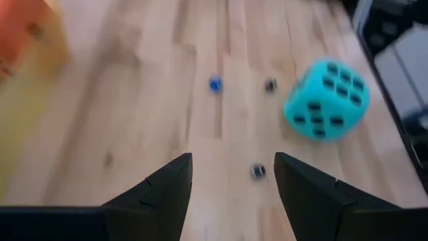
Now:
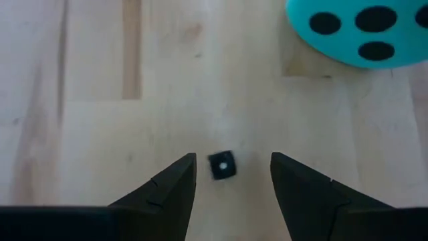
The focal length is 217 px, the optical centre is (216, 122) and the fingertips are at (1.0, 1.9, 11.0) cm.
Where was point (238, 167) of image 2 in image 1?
[266, 174]
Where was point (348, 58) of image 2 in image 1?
[309, 135]
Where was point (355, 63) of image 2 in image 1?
[312, 138]
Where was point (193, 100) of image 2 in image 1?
[243, 142]
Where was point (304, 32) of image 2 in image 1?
[291, 122]
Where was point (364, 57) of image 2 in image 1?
[315, 136]
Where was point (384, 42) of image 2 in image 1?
[321, 130]
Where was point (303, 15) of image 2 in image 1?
[291, 115]
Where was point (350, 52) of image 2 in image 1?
[310, 133]
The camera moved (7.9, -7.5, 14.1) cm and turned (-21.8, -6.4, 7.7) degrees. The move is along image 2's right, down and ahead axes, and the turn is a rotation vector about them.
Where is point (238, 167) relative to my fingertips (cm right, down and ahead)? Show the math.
Same point in image 1: (266, 174)
Lens distortion: small
Corrected for the turn = (266, 174) rotated by (21.8, 6.4, -7.7) degrees = (293, 82)
Disparity in y = 82 - 167 = -85 px
Pixels from centre = 82 - 122 = -40 px
Depth = (focal length * move down - pixels from centre * move ahead) / disparity = (217 * (-7.5) - (-40) * 14.1) / (-85) = (-1627.5 - (-564)) / (-85) = -1063.5 / (-85) = 12.5 cm
Right of the camera = (x - centre x) * depth / focal length = (238 - 216) * 12.5 / 217 = 1.3 cm
Down from the camera = (y - centre y) * depth / focal length = (167 - 122) * 12.5 / 217 = 2.6 cm
Offset = (right, down, depth) - fingertips = (1.3, 2.6, 12.5) - (1.0, 1.9, 11.0) = (0.3, 0.7, 1.5) cm
Would closing now pinch that exact spot? maybe
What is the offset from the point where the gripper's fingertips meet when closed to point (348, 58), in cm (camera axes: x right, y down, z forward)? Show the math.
Same point in image 1: (309, 135)
Lens distortion: small
Corrected for the turn = (309, 135) rotated by (21.8, 6.4, -7.7) degrees = (342, 32)
Disparity in y = 32 - 58 = -26 px
Pixels from centre = 32 - 122 = -90 px
Depth = (focal length * move down - pixels from centre * move ahead) / disparity = (217 * (-7.5) - (-90) * 14.1) / (-26) = (-1627.5 - (-1269)) / (-26) = -358.5 / (-26) = 13.8 cm
Right of the camera = (x - centre x) * depth / focal length = (348 - 216) * 13.8 / 217 = 8.4 cm
Down from the camera = (y - centre y) * depth / focal length = (58 - 122) * 13.8 / 217 = -4.1 cm
Offset = (right, down, depth) - fingertips = (8.4, -4.1, 13.8) - (1.0, 1.9, 11.0) = (7.4, -6.0, 2.8) cm
Would closing now pinch that exact spot? no
